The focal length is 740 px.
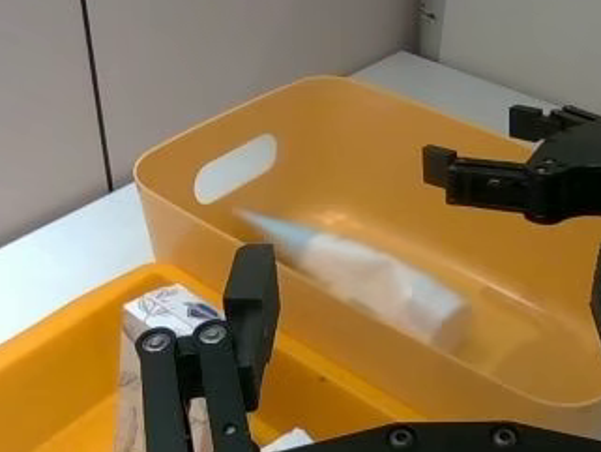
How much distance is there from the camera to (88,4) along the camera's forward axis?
49.2 centimetres

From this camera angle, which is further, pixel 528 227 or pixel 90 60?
pixel 90 60

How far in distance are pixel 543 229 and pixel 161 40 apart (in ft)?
1.014

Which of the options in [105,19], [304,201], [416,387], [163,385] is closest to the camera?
[163,385]

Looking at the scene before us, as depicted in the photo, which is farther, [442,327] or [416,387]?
[442,327]

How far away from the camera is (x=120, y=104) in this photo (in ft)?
1.829

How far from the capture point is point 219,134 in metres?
0.477

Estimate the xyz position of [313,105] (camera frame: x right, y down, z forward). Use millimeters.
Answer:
(10, -86, 531)

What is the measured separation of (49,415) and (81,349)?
0.121 ft

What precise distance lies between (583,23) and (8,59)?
0.541 metres

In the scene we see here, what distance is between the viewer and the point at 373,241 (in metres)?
0.553

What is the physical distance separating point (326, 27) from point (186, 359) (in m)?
0.620

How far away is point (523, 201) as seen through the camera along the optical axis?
308 millimetres

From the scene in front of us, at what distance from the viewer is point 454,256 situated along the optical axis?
1.720 ft

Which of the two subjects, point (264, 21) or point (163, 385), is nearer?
point (163, 385)

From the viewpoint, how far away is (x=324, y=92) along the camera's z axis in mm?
526

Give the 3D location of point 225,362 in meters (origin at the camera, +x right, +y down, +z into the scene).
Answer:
(-0.015, 0.028, 0.157)

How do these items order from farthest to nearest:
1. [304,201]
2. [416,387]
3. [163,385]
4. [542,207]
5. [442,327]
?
1. [304,201]
2. [442,327]
3. [416,387]
4. [542,207]
5. [163,385]

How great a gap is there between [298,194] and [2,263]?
206 millimetres

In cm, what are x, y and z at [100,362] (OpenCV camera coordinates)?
(-10.5, 7.3, 42.0)

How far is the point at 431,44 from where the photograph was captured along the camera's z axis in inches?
34.40

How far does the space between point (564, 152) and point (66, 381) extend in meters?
0.276

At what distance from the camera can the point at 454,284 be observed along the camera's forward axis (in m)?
0.512
